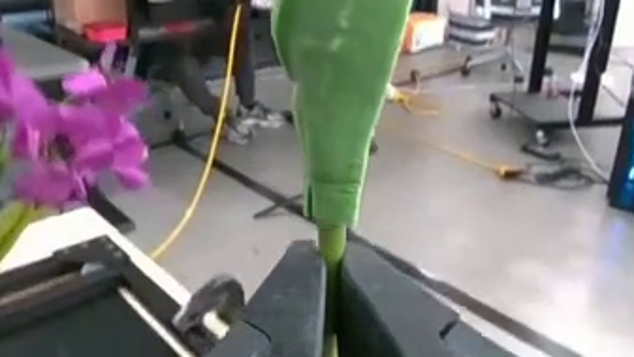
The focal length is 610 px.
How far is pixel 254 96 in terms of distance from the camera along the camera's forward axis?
3.69m

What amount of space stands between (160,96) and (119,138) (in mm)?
3374

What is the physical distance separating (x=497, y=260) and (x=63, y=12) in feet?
6.15

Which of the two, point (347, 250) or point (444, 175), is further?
point (444, 175)

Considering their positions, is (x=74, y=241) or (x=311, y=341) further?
(x=74, y=241)

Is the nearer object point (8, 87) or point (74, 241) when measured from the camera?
point (8, 87)

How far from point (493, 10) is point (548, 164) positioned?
1815 millimetres

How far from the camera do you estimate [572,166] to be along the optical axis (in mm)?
3121

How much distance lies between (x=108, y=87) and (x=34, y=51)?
0.81m

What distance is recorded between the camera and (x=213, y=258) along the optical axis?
230.9 centimetres

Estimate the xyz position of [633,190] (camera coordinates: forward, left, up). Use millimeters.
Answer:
(2709, -1355, -51)

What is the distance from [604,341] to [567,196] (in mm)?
1048

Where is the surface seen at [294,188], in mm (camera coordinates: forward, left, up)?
(2887, 110, -47)

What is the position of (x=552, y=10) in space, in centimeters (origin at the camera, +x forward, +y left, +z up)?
(354.5, -133.4, 96.1)

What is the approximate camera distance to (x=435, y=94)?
13.984 ft

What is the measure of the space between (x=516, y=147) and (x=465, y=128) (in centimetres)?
34.7

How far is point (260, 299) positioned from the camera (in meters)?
0.08

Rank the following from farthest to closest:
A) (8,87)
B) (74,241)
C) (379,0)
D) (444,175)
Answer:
(444,175)
(74,241)
(8,87)
(379,0)

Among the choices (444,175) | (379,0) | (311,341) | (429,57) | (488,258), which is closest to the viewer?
(311,341)

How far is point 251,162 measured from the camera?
3.16 metres

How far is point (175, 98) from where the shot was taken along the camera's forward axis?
11.483 ft

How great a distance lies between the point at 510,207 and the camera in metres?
2.75

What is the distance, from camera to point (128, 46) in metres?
2.24
